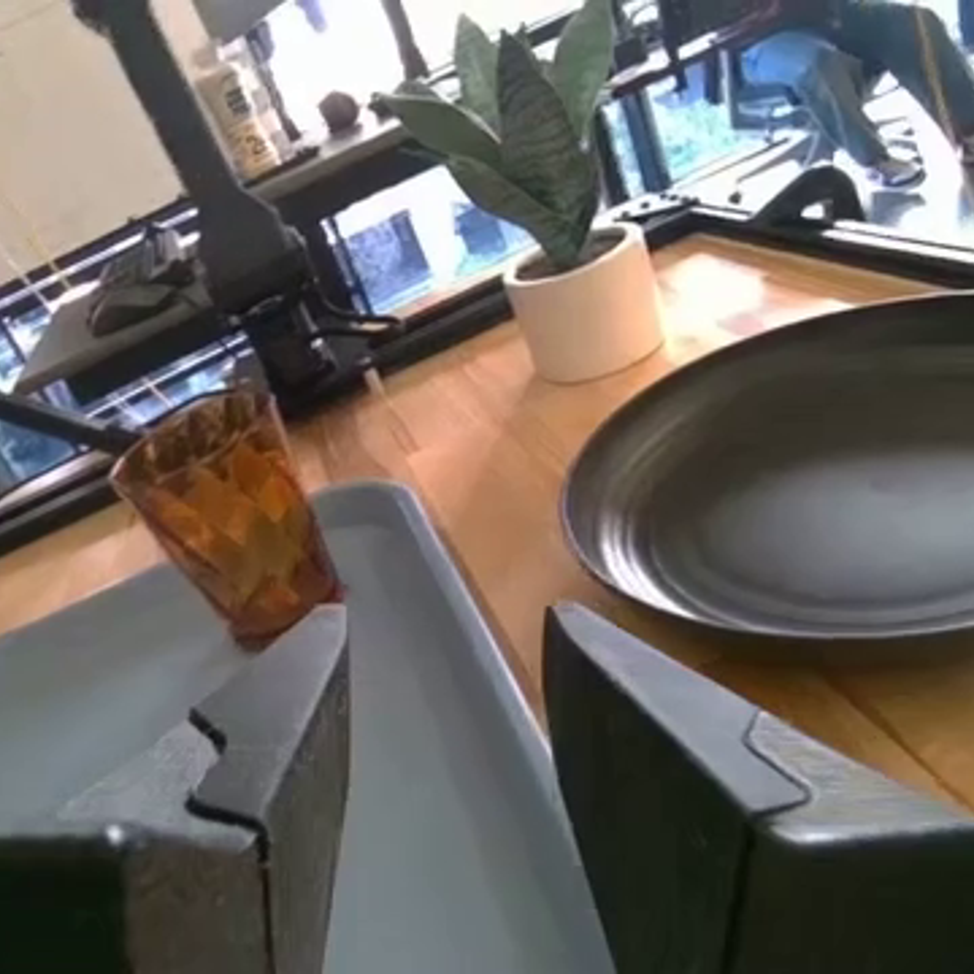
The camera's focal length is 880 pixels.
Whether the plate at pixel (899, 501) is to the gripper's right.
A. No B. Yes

B

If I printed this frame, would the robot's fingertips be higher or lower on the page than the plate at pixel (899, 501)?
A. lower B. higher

A

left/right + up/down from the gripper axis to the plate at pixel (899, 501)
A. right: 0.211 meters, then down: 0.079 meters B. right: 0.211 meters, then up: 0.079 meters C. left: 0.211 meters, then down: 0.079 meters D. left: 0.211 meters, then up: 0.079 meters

A

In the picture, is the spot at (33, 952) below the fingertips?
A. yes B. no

A

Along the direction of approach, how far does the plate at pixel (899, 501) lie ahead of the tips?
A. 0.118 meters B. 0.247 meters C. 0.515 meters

B

